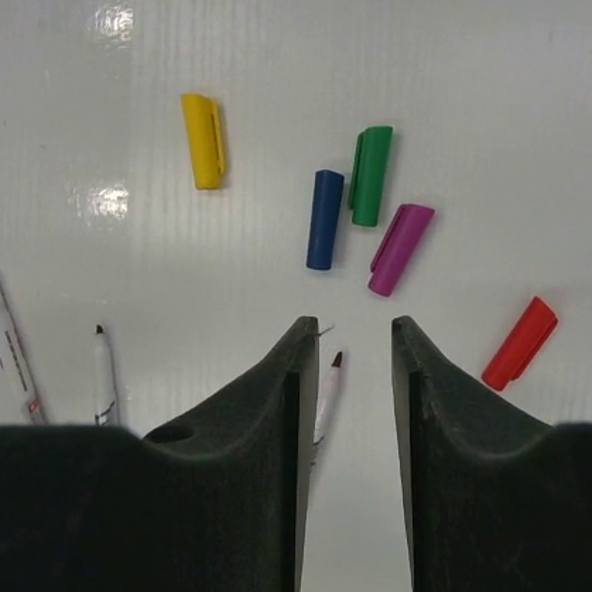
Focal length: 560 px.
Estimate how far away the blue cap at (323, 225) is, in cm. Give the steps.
Actual span ≈ 4.1 cm
Endpoints: (319, 268), (330, 171)
Apparent span = √((330 − 319)² + (268 − 171)²) = 98 px
Distance from the camera = focal length × actual span / apparent span = 560 × 4.1 / 98 = 23.4 cm
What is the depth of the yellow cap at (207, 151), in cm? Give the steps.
Actual span ≈ 4.0 cm
Endpoints: (198, 95), (213, 187)
Apparent span = √((213 − 198)² + (187 − 95)²) = 93 px
Distance from the camera = focal length × actual span / apparent span = 560 × 4.0 / 93 = 24.1 cm
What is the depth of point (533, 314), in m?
0.224
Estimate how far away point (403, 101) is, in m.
0.232
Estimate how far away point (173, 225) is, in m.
0.255
